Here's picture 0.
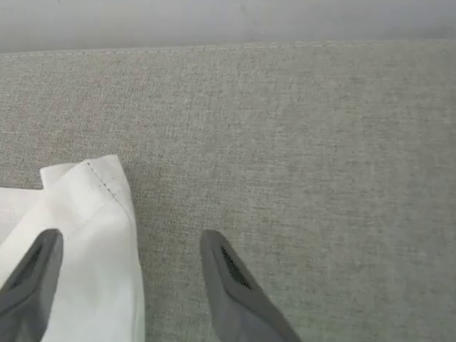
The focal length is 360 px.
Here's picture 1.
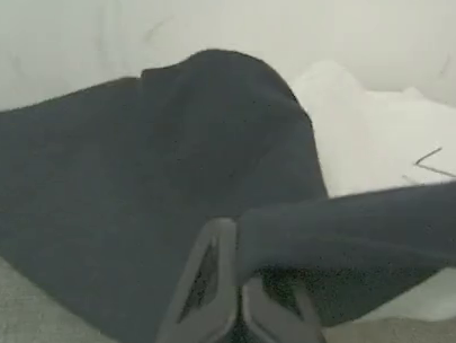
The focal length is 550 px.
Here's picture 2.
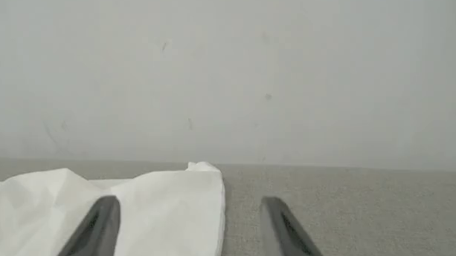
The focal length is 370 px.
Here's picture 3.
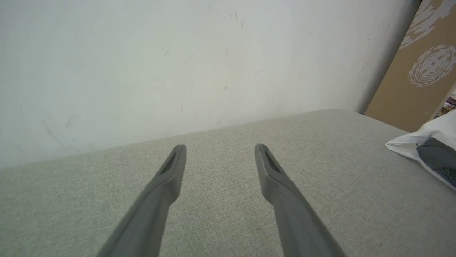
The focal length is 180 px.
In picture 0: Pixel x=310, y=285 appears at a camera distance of 14.2 cm.
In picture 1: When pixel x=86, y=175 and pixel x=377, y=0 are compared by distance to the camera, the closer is pixel x=86, y=175.
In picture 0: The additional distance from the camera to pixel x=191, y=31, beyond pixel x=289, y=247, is 17.7 cm.
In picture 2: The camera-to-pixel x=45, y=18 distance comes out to 54.2 cm.
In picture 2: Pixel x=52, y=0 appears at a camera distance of 52.7 cm.
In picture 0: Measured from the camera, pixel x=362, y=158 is 16.7 cm away.
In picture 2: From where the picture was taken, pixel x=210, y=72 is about 56.3 cm away.
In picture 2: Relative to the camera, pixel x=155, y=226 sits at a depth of 33.2 cm.
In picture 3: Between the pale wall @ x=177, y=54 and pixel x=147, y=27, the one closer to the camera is pixel x=147, y=27.
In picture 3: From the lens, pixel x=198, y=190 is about 20.2 cm away.
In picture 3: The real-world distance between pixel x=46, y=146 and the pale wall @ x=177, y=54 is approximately 32.5 cm.
